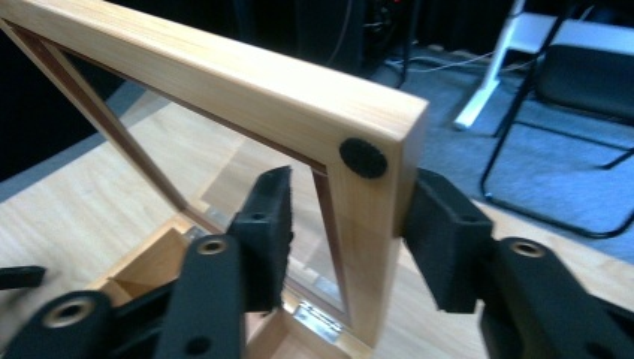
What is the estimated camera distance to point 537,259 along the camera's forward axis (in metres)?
0.06

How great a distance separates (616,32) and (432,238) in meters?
1.71

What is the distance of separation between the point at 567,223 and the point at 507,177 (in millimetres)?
248

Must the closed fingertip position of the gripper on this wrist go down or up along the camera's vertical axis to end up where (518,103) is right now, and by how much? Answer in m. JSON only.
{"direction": "up", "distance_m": 0.248}

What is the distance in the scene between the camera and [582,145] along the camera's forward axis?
4.387ft

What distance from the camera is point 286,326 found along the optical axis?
296 millimetres

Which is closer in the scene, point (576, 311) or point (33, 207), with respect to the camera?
point (576, 311)

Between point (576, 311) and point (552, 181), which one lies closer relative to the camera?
point (576, 311)

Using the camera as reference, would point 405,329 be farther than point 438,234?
Yes

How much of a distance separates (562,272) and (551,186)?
1405 millimetres

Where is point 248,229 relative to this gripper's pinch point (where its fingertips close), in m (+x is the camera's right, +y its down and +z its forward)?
(-0.024, 0.005, -0.040)

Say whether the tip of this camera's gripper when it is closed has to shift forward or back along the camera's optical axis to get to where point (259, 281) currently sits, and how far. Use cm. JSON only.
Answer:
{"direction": "back", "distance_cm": 3.6}

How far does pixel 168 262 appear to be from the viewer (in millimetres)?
334

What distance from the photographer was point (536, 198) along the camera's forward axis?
1166 mm

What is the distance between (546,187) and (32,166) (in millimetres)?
2013

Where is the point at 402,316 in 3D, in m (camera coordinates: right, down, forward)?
(0.087, 0.138, 0.325)

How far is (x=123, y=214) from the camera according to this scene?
427mm

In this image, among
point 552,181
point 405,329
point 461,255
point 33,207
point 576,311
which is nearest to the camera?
point 576,311

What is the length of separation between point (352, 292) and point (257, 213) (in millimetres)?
107

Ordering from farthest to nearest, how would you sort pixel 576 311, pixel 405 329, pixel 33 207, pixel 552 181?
pixel 552 181
pixel 33 207
pixel 405 329
pixel 576 311

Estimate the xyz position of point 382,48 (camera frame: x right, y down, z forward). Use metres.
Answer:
(0.350, -0.695, 1.728)

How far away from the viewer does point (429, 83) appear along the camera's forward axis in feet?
5.67

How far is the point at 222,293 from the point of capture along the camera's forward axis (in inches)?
2.21

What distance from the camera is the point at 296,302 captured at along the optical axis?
26.5 centimetres

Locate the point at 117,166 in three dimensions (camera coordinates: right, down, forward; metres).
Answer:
(-0.301, -0.019, 0.489)

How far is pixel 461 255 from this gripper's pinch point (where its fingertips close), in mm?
47

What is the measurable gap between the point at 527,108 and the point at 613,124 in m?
0.34
